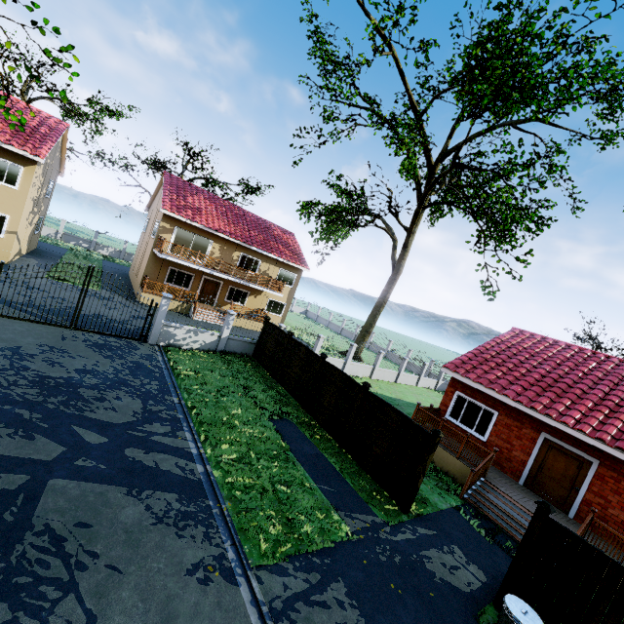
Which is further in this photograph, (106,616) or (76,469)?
(76,469)

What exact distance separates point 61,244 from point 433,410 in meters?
39.4

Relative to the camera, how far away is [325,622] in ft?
17.6

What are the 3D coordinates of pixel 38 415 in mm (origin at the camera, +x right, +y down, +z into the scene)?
(-6701, 2544, 7645)

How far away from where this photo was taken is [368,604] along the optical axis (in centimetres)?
590

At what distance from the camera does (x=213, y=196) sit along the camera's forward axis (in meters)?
28.6

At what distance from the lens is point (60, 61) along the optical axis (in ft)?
23.8

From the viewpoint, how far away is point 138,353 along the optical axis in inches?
529

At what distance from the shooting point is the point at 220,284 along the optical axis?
87.0 feet

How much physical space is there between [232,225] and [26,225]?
13718 millimetres

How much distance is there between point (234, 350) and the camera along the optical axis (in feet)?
58.0

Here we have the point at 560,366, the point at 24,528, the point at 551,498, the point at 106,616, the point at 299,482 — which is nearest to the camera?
the point at 106,616

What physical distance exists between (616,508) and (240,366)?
15.1 m

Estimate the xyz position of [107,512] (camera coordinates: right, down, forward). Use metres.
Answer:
(-3.85, 3.78, 5.89)

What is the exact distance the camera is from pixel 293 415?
42.5 ft

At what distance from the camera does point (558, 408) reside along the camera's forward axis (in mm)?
11727

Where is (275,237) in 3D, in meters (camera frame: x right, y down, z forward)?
(-3.57, -7.28, 30.47)

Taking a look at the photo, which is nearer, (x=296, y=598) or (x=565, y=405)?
(x=296, y=598)

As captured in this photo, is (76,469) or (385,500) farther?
(385,500)

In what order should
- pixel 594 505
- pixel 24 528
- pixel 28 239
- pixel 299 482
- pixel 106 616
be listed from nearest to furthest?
1. pixel 106 616
2. pixel 24 528
3. pixel 299 482
4. pixel 594 505
5. pixel 28 239

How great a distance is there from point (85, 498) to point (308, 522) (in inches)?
186

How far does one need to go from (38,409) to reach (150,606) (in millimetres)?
5846

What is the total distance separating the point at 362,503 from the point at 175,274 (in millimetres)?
21426
